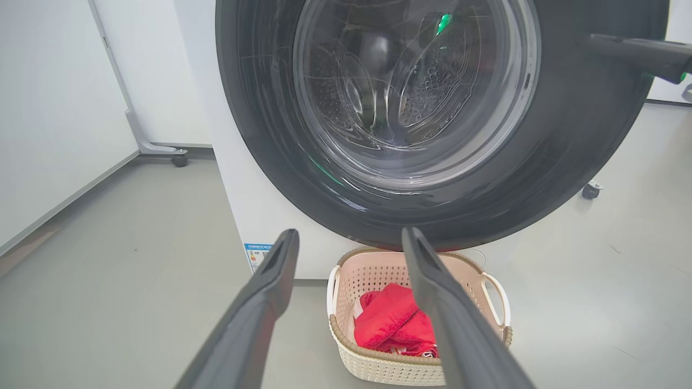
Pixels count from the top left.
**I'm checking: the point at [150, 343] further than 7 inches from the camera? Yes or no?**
Yes

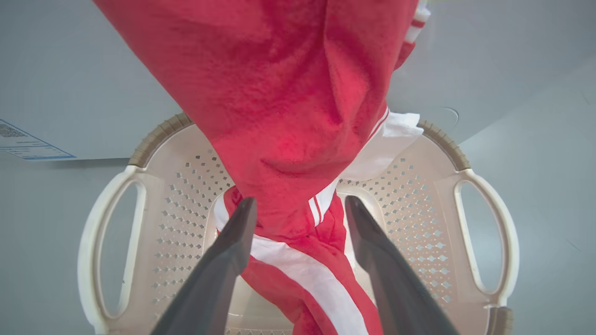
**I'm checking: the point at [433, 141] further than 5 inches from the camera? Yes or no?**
Yes

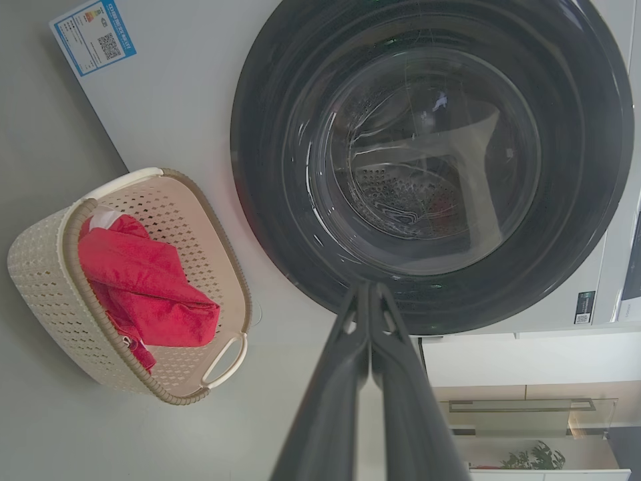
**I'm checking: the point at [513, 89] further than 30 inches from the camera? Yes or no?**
No

